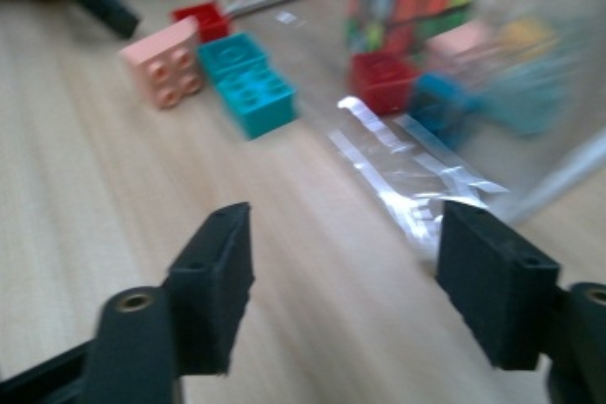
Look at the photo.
Input: how wide would u say the pink block near [159, 58] is
Give it in centimetres.
Output: My estimate is 3.6 centimetres.
Input: How far does the camera sit from the red block near [382, 78]? Give it in centimetres.
Output: Estimated at 19.8 centimetres.
Input: What's the depth of the pink block near [159, 58] in this frame? Give it in centimetres.
Output: About 19.5 centimetres.
